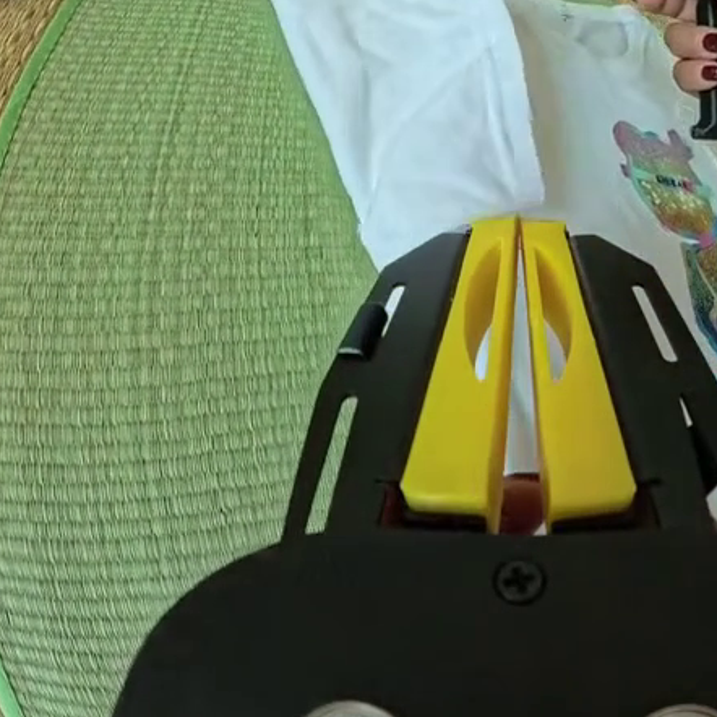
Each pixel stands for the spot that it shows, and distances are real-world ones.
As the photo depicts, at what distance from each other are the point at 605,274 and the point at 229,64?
0.275 metres

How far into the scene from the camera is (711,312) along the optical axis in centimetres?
28.7

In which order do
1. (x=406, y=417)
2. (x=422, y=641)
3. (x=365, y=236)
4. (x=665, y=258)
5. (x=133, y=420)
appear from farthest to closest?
1. (x=665, y=258)
2. (x=365, y=236)
3. (x=133, y=420)
4. (x=406, y=417)
5. (x=422, y=641)

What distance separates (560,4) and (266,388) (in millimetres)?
486

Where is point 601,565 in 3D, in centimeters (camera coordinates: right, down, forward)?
(2.8, 2.8, 5.1)

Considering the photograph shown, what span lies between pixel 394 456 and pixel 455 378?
18mm

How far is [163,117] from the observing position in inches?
9.34

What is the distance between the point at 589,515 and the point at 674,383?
0.093 feet

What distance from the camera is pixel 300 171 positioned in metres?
0.250

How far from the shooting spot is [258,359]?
0.222m

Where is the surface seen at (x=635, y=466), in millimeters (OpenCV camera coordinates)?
(41, 19, 62)

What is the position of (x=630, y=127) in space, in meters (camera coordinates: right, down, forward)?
(0.243, -0.209, 0.329)

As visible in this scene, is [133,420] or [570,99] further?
[570,99]

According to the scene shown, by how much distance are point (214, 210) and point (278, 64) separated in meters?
0.116

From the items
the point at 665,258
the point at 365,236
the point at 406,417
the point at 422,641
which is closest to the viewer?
the point at 422,641

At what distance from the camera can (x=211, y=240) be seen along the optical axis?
0.229m

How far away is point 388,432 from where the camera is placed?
0.078 m

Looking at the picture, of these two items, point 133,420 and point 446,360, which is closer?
point 446,360

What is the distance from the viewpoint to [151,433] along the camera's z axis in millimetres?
204

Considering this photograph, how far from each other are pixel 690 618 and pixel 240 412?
19.5cm

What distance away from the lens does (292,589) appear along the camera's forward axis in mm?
60

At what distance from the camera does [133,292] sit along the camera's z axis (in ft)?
0.706

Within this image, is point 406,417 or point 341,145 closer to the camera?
point 406,417
